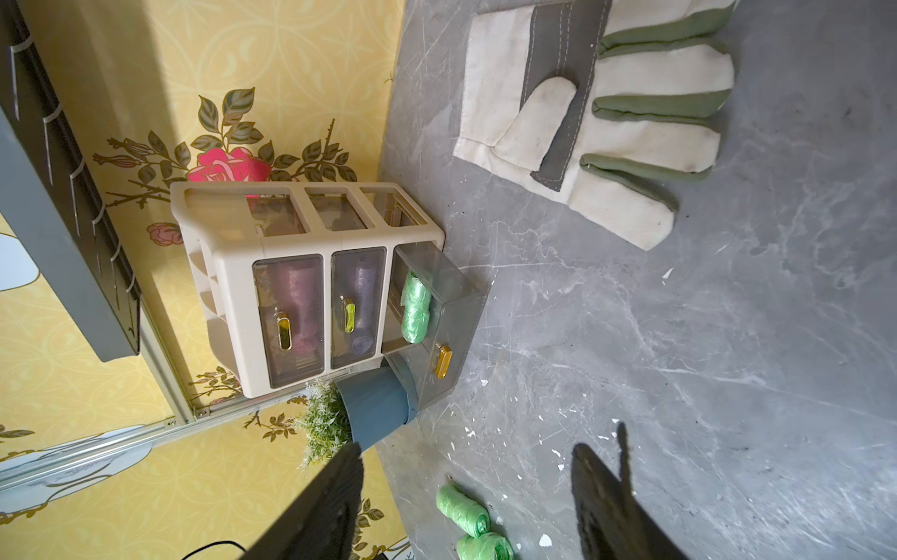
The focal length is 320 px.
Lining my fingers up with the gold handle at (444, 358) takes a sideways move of 20 mm left.
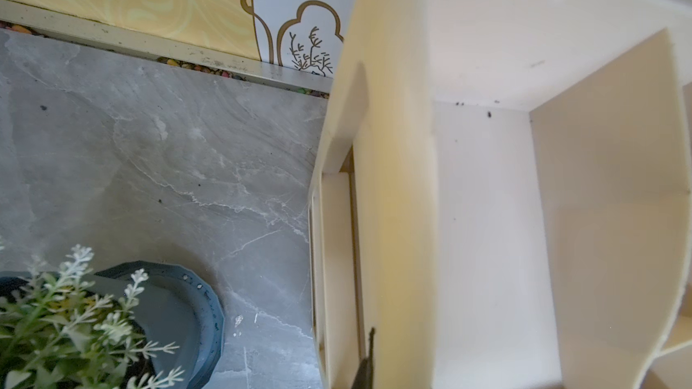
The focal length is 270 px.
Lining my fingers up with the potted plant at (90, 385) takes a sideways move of 135 mm left.
